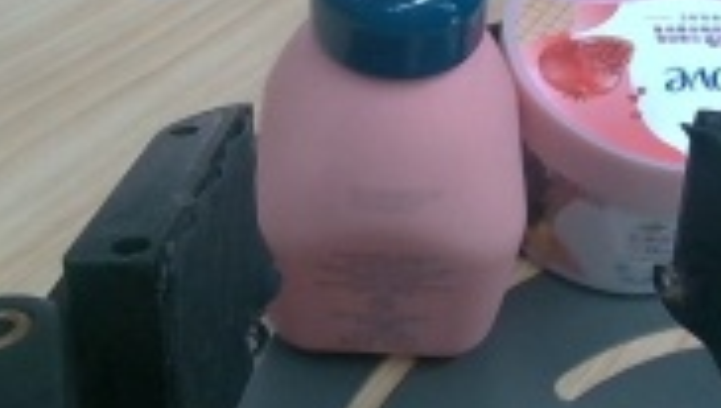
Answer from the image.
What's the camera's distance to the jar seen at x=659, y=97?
23.1 centimetres.
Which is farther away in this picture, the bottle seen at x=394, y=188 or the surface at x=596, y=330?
The surface at x=596, y=330.
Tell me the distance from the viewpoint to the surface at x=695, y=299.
10.0 centimetres.
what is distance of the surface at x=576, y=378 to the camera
26.1 centimetres.
